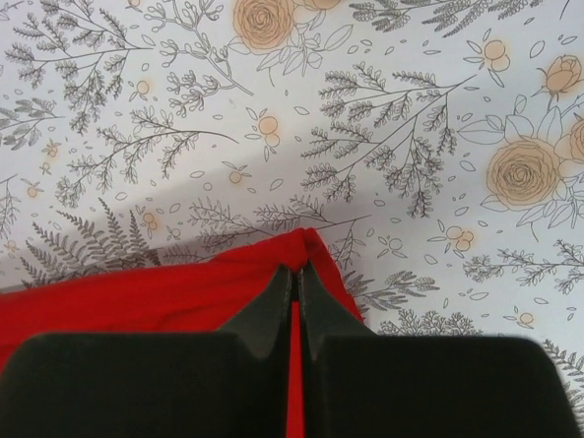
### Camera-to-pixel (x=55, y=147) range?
Approximately 11.7 in

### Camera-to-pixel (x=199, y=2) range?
Approximately 9.6 in

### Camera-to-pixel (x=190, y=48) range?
Approximately 10.0 in

